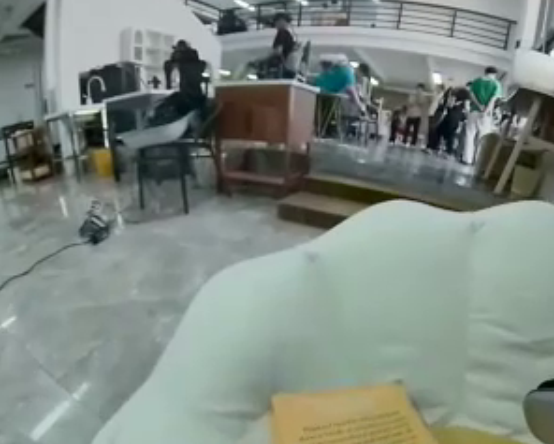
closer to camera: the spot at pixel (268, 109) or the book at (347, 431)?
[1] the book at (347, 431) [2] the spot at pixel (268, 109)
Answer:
1
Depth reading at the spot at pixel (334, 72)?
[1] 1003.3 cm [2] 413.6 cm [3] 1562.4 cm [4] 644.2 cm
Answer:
2
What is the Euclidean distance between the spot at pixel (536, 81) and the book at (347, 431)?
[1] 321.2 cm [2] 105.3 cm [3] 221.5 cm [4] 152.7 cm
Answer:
3
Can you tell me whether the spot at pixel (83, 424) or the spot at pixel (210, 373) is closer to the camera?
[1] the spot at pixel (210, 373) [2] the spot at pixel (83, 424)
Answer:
1
